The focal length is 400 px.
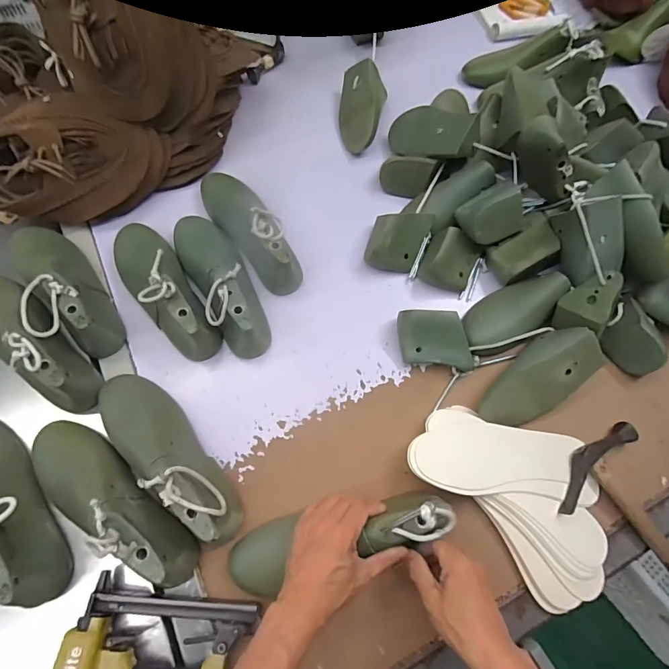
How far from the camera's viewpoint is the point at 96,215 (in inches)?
25.29

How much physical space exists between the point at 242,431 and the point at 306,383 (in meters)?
0.108

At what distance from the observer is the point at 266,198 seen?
27.38 inches

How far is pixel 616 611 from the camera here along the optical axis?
42.87 inches

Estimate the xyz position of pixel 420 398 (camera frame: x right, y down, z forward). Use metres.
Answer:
(0.119, 0.089, 0.560)

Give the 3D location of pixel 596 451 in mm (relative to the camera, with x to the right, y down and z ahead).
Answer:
(341, 152, 524)

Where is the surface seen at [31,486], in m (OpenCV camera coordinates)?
(-0.357, 0.179, 0.472)

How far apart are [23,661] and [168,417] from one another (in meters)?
0.287

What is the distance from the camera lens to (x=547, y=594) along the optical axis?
18.17 inches

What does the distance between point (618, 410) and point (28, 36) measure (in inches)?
40.51

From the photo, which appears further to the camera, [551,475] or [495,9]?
[495,9]

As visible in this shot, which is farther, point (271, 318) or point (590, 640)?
point (590, 640)

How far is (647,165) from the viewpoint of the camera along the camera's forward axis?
600 mm

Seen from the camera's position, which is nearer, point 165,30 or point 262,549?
point 262,549

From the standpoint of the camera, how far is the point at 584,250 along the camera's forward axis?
22.36 inches

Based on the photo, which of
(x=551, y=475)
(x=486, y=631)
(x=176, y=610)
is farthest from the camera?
(x=551, y=475)

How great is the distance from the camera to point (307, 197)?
27.90 inches

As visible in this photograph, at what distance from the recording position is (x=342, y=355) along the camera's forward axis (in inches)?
23.18

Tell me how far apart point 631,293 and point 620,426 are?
222mm

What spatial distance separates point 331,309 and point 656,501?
1.664 feet

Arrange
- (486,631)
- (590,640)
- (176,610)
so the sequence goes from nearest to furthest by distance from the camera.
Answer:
(486,631), (176,610), (590,640)

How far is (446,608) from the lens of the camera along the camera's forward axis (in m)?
0.386

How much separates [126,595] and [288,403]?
275mm
